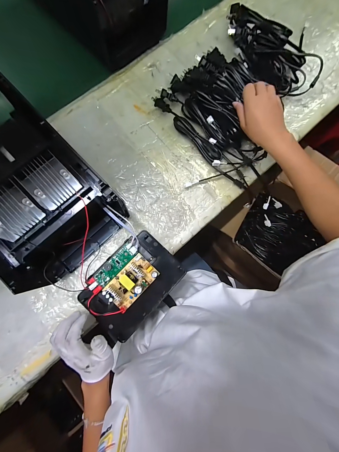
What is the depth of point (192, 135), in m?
0.434
